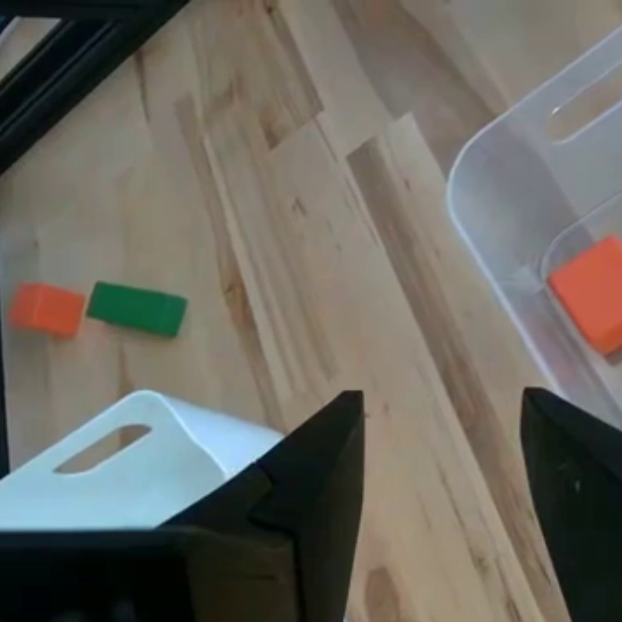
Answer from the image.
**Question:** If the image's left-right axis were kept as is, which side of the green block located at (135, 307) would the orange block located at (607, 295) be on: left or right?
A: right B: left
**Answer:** A

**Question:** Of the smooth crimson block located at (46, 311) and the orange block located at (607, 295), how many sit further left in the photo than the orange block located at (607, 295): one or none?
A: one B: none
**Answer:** A

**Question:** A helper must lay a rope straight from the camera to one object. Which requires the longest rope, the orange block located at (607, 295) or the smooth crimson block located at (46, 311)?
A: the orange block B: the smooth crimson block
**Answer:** B

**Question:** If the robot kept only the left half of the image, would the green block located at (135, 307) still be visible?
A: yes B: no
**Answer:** A

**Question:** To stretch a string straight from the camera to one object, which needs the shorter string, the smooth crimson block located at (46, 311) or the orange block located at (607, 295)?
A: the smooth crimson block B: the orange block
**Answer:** B

